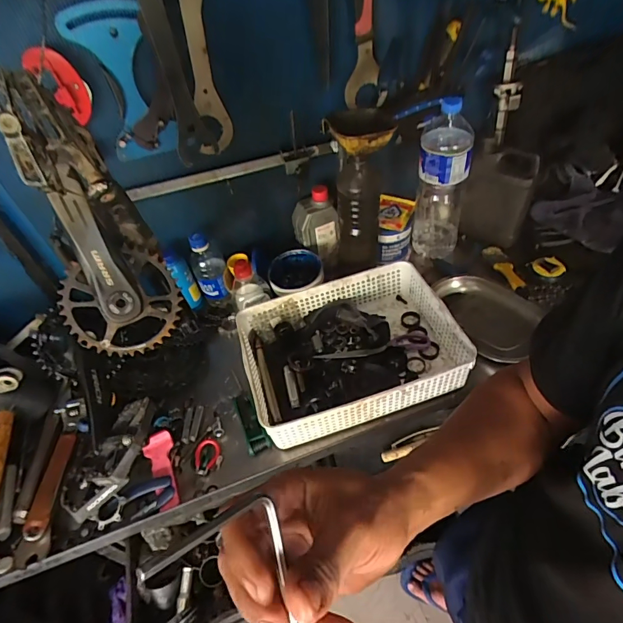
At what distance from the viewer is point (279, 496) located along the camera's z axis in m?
0.248

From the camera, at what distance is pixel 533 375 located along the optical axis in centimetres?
38.0

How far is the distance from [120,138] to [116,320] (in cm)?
29.2

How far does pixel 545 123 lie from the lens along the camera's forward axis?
80.9 cm

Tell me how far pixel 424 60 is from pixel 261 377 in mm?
597

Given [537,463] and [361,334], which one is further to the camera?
[361,334]

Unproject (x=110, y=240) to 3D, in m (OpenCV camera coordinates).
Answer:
(-0.228, -0.081, 0.471)

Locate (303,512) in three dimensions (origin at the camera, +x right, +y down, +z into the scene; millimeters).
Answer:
(-5, 123, 253)

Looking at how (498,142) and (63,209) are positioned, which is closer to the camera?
(63,209)

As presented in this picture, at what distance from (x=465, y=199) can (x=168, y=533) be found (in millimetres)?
800

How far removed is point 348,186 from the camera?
2.336 ft

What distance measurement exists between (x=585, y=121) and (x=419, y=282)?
1.497 feet

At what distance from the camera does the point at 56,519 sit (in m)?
0.593

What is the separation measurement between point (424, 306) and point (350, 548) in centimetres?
55.0

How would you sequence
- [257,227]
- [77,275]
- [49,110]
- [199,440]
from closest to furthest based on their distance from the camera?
[49,110]
[77,275]
[199,440]
[257,227]

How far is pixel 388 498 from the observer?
0.262 metres

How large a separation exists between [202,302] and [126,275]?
14.07 inches

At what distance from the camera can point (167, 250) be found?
2.463 ft

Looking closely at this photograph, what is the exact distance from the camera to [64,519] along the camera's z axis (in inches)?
23.28

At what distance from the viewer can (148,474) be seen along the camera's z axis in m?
0.645

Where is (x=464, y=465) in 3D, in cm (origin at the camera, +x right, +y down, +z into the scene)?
(12.0, 12.2, 32.8)

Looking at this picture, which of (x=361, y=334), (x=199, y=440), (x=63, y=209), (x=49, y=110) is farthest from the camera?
(x=361, y=334)

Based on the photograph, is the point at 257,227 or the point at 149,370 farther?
the point at 257,227
